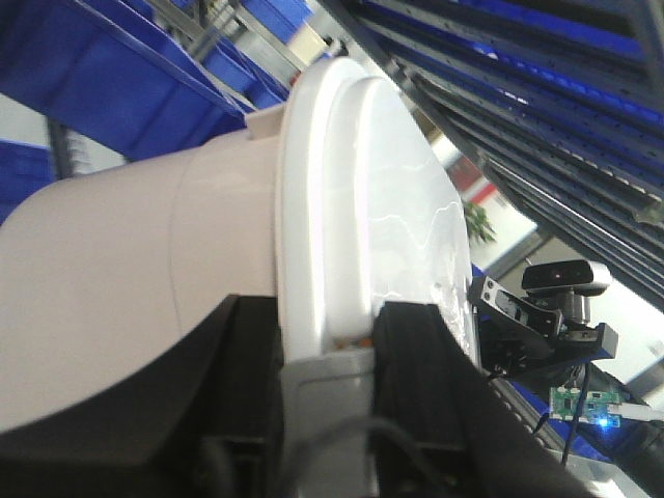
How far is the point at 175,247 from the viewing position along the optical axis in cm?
16.4

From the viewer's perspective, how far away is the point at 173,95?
82.9 cm

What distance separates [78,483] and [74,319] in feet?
0.47

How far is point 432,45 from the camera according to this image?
3.289 feet

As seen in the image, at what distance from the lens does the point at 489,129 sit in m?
1.22

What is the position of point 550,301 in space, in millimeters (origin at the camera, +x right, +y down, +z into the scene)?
(189, 62, 422)

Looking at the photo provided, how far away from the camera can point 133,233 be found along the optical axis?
0.18 m

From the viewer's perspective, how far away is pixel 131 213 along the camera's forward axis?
0.18 metres

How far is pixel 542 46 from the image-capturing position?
68.1 cm

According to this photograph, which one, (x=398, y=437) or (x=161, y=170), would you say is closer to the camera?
(x=398, y=437)

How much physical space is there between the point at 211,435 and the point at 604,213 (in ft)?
3.79

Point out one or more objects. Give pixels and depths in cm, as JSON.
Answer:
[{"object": "bin", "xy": [342, 187], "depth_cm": 12.0}]

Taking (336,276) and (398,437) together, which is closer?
(398,437)

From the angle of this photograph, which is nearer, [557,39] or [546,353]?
[546,353]

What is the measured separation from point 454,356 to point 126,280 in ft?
0.38

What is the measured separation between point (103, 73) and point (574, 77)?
647 millimetres

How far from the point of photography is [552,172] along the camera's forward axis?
116.0cm

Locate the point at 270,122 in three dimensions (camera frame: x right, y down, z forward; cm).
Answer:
(-1.7, -3.5, 17.1)
